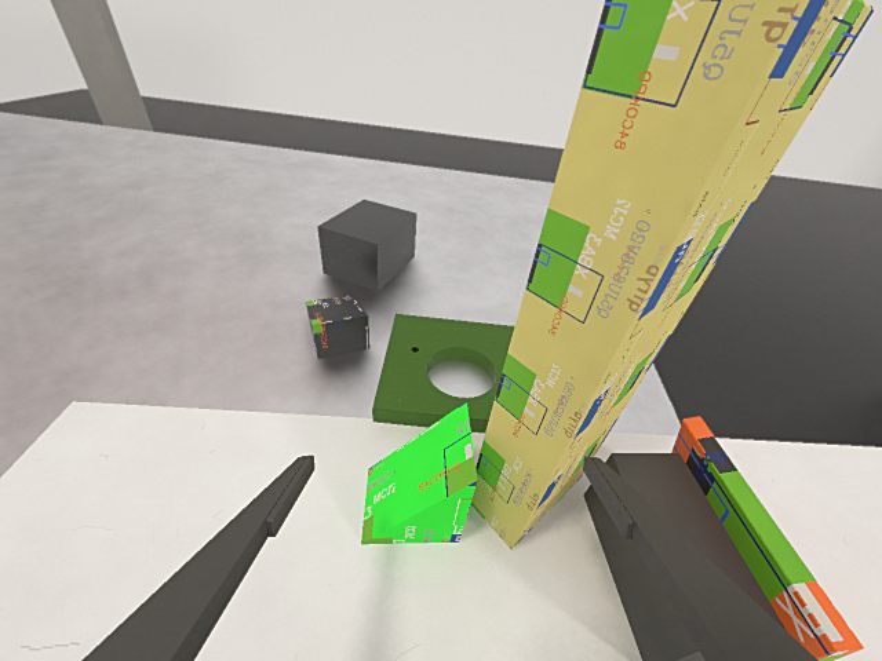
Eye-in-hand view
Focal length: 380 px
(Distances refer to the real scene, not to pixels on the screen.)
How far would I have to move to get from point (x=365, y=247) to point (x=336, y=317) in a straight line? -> 9 cm.
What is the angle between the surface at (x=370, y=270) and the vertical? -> 0 deg.
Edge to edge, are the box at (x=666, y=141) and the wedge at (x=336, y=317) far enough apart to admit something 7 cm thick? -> Yes.
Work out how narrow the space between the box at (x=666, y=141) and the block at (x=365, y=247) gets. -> 21 cm.
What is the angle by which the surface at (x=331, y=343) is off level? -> 90 deg.
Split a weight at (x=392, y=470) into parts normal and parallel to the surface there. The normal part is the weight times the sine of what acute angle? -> 39 deg.
